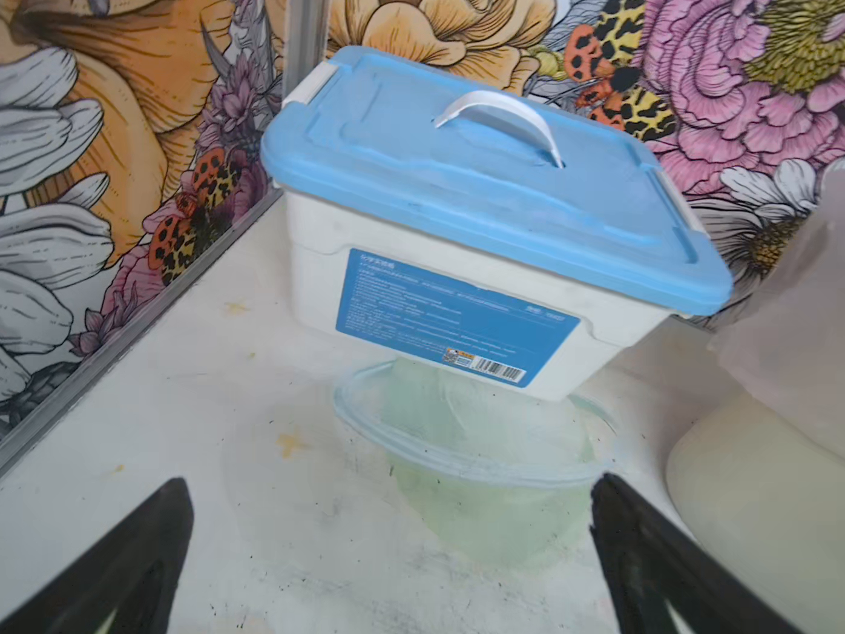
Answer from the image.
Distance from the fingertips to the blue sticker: 9.6 in.
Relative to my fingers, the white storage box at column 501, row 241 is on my right.
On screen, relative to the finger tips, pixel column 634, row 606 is lower.
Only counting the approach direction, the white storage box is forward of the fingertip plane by 6.5 in.
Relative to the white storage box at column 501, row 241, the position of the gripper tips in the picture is lower.
